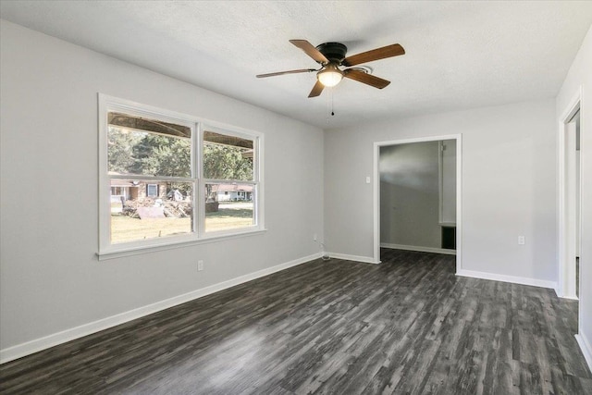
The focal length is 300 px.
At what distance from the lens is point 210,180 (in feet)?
12.7

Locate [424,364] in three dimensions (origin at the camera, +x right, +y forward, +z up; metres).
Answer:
(0.95, 2.26, -1.24)

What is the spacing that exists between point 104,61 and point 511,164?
5128 mm

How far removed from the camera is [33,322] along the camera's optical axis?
2422mm

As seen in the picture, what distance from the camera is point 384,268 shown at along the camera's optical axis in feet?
16.7

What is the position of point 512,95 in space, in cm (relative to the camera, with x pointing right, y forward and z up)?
(282, 395, 132)

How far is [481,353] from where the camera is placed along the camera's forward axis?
2395mm

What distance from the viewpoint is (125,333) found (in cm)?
275

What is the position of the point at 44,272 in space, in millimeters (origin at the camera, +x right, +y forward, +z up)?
(-2055, 2482, -613)

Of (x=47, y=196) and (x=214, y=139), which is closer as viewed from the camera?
(x=47, y=196)

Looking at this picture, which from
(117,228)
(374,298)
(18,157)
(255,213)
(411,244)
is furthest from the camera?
(411,244)

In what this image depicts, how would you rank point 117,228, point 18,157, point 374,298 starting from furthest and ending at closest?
point 374,298, point 117,228, point 18,157

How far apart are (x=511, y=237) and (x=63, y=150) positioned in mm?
5428

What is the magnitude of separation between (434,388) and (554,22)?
2.76 meters

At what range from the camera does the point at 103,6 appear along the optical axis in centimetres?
211

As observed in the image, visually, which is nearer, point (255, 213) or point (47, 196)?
point (47, 196)

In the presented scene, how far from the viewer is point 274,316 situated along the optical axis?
3.12 metres

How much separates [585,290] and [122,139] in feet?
14.1

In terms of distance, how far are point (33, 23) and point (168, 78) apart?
1202 millimetres

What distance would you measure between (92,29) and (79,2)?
14.2 inches

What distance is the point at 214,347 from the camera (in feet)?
8.23

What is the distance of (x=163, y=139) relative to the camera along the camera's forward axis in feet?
11.1

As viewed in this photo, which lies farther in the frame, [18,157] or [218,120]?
[218,120]
